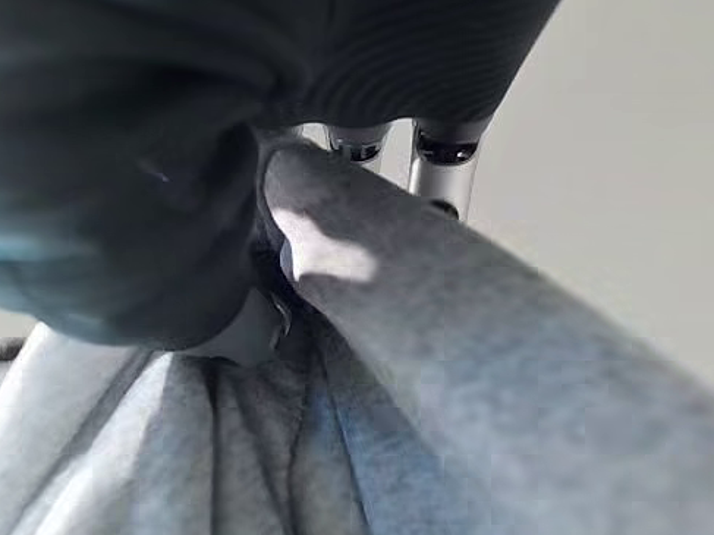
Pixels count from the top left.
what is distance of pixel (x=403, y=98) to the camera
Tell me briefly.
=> The depth of pixel (x=403, y=98) is 8.6 cm.
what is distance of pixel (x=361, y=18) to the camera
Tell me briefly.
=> The depth of pixel (x=361, y=18) is 6.5 cm.
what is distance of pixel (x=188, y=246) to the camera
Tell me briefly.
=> The depth of pixel (x=188, y=246) is 6.5 cm.
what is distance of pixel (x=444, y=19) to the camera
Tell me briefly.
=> The depth of pixel (x=444, y=19) is 6.9 cm.
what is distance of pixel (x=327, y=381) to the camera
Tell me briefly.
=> The depth of pixel (x=327, y=381) is 9.0 cm.
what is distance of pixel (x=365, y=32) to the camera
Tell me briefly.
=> The depth of pixel (x=365, y=32) is 6.8 cm.
